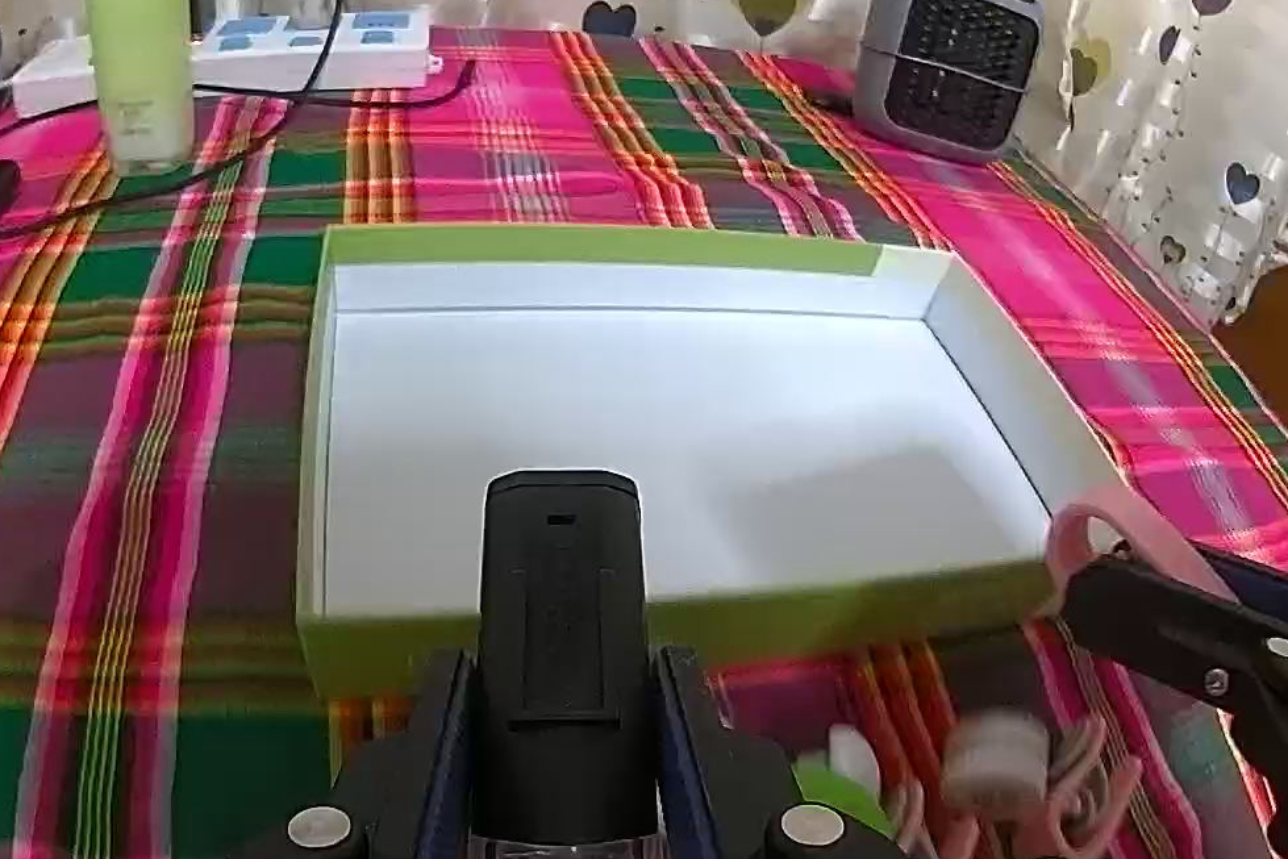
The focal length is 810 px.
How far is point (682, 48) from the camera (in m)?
0.53
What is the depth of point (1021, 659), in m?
0.20
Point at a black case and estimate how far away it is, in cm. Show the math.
Location: (562, 612)
Opposite edges: (478, 662), (649, 662)
Apparent size = 649 - 478 = 171 px
Actual size ≈ 2.4 cm
Distance = focal length * actual size / apparent size = 810 * 2.4 / 171 = 11.4 cm
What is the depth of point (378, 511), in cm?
21.4
